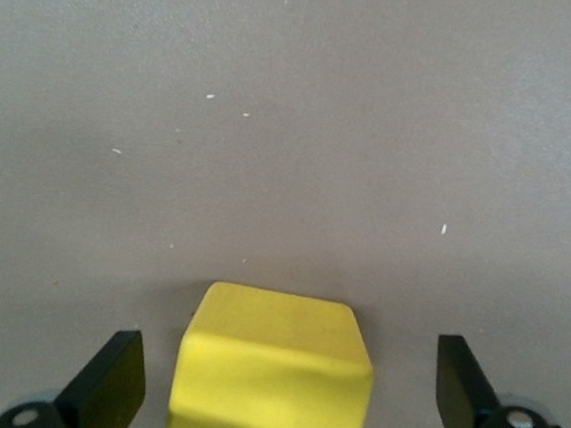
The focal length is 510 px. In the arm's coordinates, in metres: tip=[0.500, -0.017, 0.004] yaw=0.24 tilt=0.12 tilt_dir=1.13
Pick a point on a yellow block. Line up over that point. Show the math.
Yellow block: pixel (270, 390)
Spot straight below the gripper: (295, 348)
Offset right in the image ≈ -0.006 m
Offset up in the image ≈ 0.005 m (measured in the arm's xy plane; from this camera angle, the point appears below the landing spot)
Image right, in the arm's axes = (cos(yaw), sin(yaw)) = (cos(0.24), sin(0.24)) = (0.971, 0.238)
Image up, in the arm's axes = (-sin(yaw), cos(yaw)) = (-0.238, 0.971)
Move = offset right · image right + offset up · image up = -0.006 · (0.971, 0.238) + 0.005 · (-0.238, 0.971) = (-0.007, 0.003) m
New position = tip + move = (0.500, -0.017) + (-0.007, 0.003) = (0.493, -0.014) m
Distance to move = √((-0.007)² + 0.003²) = 0.008 m
Lined up before the move (within 0.02 m)? 0.008 < 0.02, so yes
